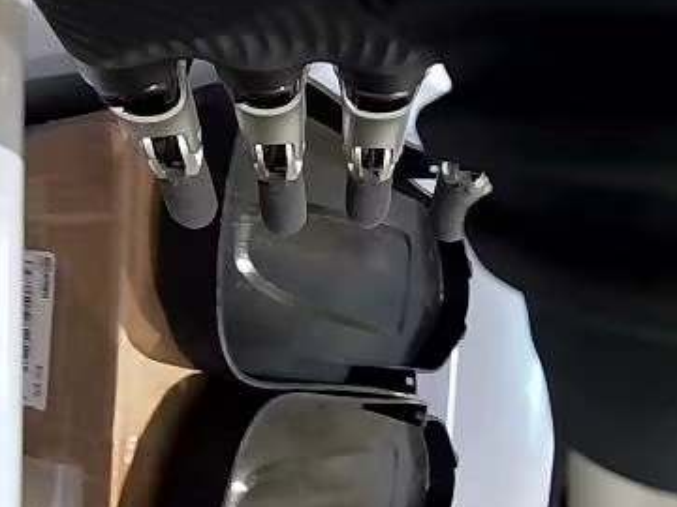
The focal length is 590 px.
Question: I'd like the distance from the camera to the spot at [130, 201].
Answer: About 0.215 m

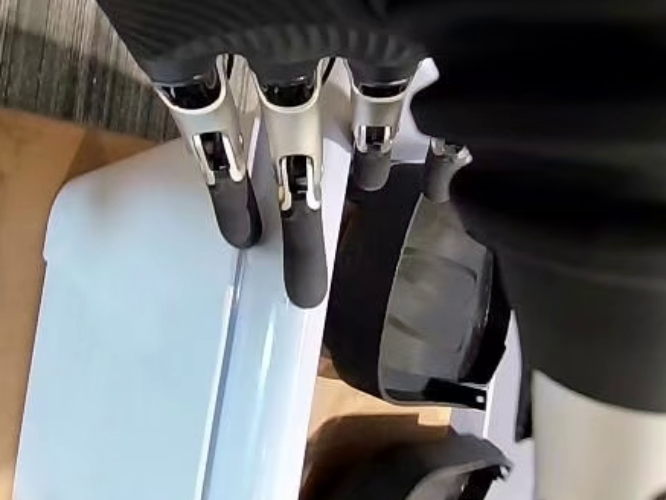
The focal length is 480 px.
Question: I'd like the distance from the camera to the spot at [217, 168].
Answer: About 0.106 m

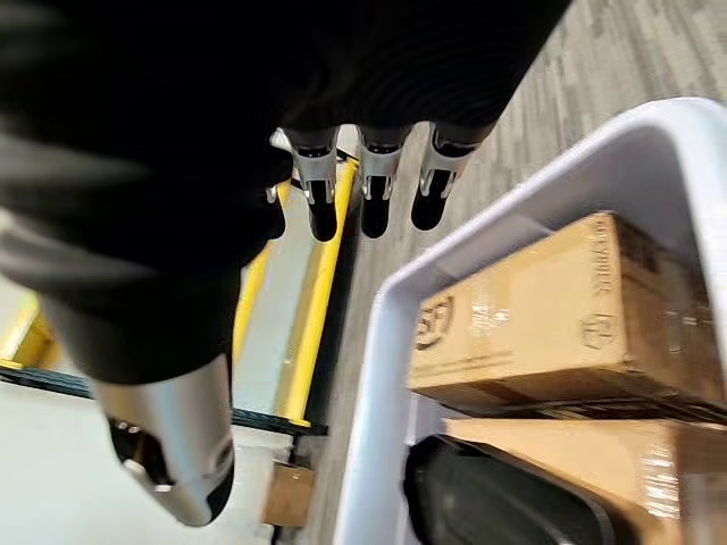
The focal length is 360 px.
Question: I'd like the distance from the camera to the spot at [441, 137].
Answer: About 0.120 m

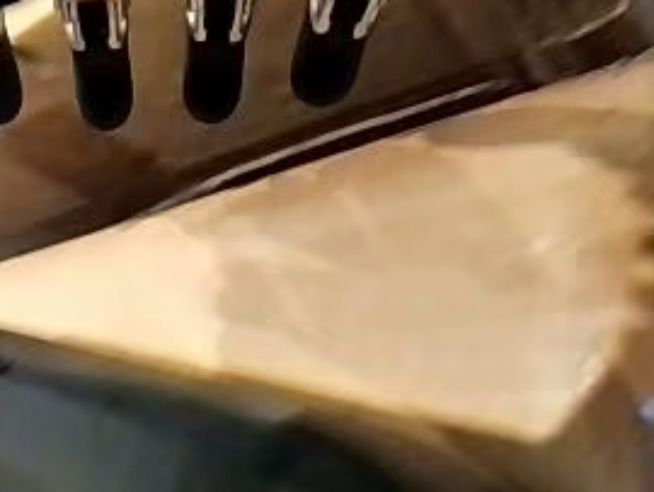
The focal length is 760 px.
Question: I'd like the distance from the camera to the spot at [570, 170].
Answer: About 0.150 m

